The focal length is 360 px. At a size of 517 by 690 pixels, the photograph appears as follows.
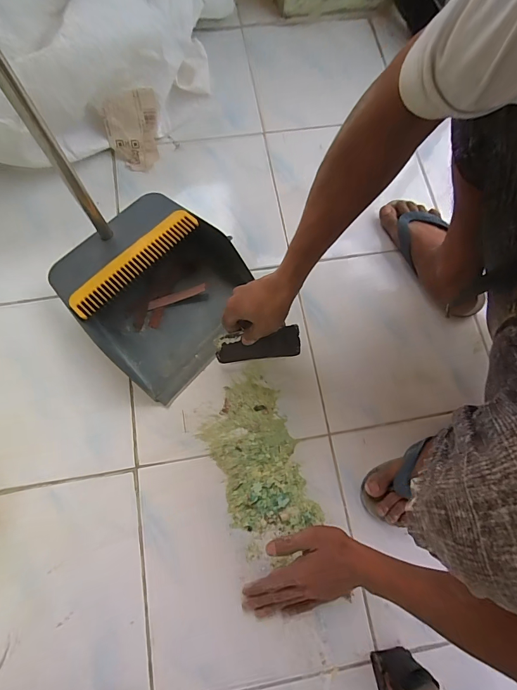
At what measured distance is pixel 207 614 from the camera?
1.623 ft

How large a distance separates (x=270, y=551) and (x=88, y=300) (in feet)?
1.41

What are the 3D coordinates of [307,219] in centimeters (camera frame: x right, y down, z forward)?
(5.4, -13.8, 39.4)

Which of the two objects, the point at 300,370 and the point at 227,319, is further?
the point at 300,370

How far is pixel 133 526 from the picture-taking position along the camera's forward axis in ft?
1.71

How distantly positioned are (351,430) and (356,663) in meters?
0.31

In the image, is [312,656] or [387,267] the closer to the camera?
[312,656]

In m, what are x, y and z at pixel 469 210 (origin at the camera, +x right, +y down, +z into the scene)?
(0.250, -0.159, 0.422)

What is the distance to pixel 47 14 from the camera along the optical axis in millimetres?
501

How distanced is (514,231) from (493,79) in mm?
177

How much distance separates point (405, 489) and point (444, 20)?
511mm

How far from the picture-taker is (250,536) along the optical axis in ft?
1.71

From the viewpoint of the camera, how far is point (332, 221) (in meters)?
0.40

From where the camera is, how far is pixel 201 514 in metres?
0.53

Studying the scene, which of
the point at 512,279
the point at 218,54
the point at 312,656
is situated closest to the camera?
the point at 512,279

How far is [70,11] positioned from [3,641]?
0.83 meters

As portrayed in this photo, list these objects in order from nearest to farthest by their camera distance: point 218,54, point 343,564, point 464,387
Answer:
point 343,564, point 464,387, point 218,54

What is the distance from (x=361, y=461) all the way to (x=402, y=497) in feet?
0.25

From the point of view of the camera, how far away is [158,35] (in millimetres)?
555

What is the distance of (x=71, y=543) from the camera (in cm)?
51.4

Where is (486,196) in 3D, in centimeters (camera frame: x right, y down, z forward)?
(24.4, -15.8, 38.1)

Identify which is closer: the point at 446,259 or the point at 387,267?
the point at 446,259

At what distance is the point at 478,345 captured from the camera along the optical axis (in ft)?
1.98
